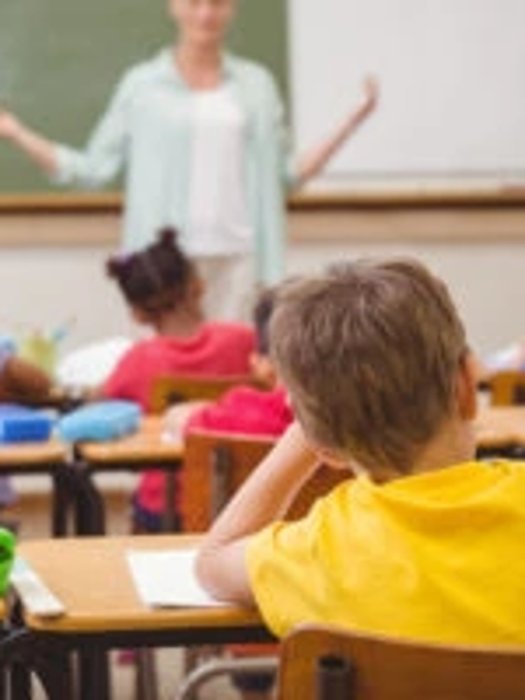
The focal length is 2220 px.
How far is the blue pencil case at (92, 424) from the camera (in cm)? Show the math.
Edge pixels: (54, 426), (142, 417)
Actual size ≈ 15.4 cm
Apparent size = √((142 − 54)² + (426 − 417)²) = 88 px
Distance = focal length × actual size ÷ apparent size = 2220 × 15.4 ÷ 88 = 388.5 cm
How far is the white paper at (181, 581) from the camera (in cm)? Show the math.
Edge pixels: (125, 556), (228, 605)
Actual size ≈ 12.2 cm
Apparent size = √((228 − 125)² + (605 − 556)²) = 114 px
Distance = focal length × actual size ÷ apparent size = 2220 × 12.2 ÷ 114 = 237.6 cm
